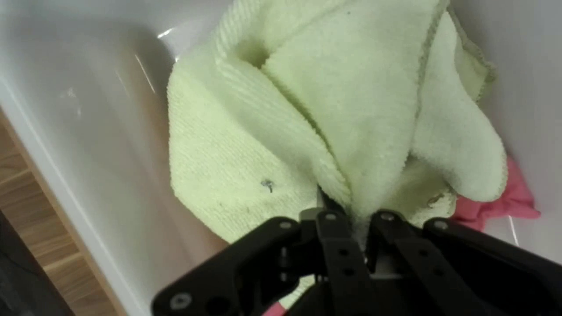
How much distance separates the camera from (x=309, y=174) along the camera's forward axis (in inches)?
5.85

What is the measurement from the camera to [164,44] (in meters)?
0.21

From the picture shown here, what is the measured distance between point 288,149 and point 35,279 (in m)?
1.88

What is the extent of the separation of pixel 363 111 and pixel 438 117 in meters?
0.03

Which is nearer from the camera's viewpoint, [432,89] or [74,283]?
[432,89]

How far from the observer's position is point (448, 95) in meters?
0.14

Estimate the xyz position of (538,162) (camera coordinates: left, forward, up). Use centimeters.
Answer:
(-15.9, 20.1, -0.1)

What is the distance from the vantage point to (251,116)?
0.15 m

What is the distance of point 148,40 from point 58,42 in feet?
0.19

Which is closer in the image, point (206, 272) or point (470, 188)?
point (206, 272)

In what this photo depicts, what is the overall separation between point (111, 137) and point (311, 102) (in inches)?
4.58

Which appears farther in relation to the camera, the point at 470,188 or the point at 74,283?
the point at 74,283

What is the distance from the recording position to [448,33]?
14.0cm

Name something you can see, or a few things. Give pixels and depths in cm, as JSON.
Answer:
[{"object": "green cloth", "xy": [364, 92], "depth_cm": 13.5}]

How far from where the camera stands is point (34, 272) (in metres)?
1.50

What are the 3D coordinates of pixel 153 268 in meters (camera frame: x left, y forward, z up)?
(0.074, 0.185, -0.062)

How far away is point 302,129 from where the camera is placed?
0.461 feet

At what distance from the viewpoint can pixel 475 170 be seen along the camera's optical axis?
0.14 metres
